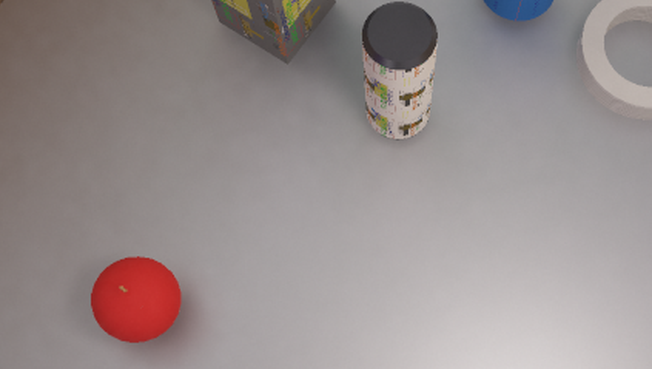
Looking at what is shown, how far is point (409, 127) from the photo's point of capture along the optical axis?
0.708 metres

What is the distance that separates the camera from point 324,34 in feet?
2.525

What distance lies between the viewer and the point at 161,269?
0.664 metres

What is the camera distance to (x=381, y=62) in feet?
2.007

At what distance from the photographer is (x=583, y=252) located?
2.264ft

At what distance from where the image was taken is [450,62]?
753mm

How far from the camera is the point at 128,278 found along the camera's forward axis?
64.9cm

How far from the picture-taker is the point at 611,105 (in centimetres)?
72.3
